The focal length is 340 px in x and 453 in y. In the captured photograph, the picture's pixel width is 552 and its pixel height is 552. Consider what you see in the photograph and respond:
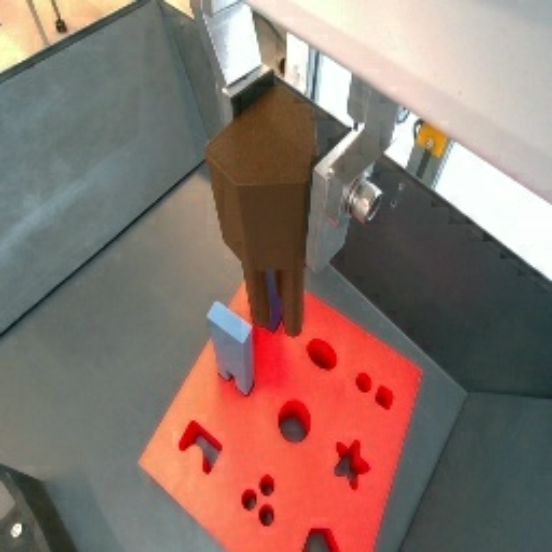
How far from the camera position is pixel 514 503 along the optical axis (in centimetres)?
31.9

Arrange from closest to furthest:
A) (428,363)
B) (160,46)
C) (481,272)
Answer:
(481,272) → (428,363) → (160,46)

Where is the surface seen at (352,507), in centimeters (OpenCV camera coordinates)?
(8.2, 17.3, 33.1)

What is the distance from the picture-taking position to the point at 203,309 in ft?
1.562

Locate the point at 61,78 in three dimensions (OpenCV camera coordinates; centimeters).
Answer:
(-29.7, -21.1, 47.5)

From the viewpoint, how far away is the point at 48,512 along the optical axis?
0.347m

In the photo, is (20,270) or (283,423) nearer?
(283,423)

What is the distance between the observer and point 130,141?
0.529 meters

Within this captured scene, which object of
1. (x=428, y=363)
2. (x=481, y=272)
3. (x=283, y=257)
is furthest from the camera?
(x=428, y=363)

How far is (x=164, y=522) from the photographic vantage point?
1.198 feet

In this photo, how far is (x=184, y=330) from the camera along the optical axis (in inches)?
18.17

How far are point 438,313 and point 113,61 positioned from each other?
0.535m

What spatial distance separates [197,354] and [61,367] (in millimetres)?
176

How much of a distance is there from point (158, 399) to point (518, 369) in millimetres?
420

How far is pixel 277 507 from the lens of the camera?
330 mm

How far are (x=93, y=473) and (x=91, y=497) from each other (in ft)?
0.062

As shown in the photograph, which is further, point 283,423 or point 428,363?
point 428,363

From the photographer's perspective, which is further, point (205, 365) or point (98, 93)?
point (98, 93)

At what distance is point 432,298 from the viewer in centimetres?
40.1

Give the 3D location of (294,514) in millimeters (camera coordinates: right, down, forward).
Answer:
(24, 176, 328)

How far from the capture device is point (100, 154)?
0.507 m

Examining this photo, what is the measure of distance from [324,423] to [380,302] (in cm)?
16.8

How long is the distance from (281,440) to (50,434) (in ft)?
0.917
